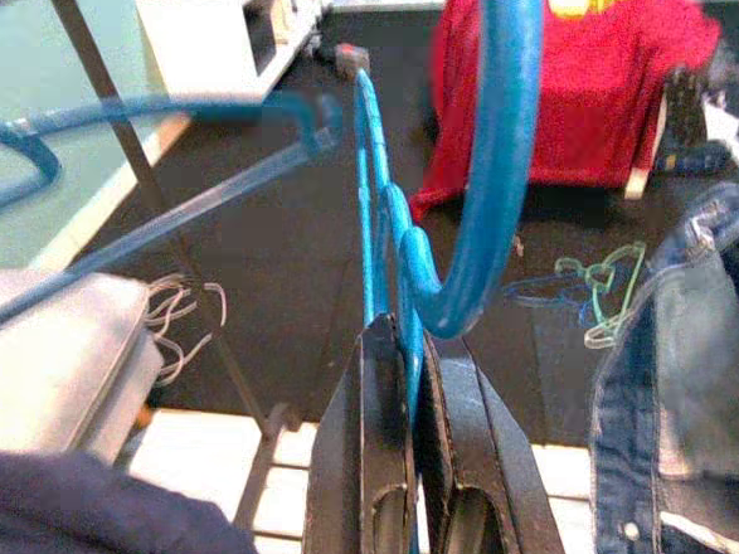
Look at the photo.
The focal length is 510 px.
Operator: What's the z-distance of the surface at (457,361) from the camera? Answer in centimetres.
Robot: The camera is 8.4 cm from the surface at (457,361).
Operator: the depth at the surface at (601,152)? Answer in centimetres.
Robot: Roughly 116.9 cm.
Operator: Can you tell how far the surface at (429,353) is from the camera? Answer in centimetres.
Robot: I'd estimate 8.4 cm.
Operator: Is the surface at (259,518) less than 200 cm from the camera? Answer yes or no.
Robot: Yes.
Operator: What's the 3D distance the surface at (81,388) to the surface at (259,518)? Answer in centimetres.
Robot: Somewhere around 39.2 cm.
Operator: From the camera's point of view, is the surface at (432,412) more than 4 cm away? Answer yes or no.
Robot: Yes.
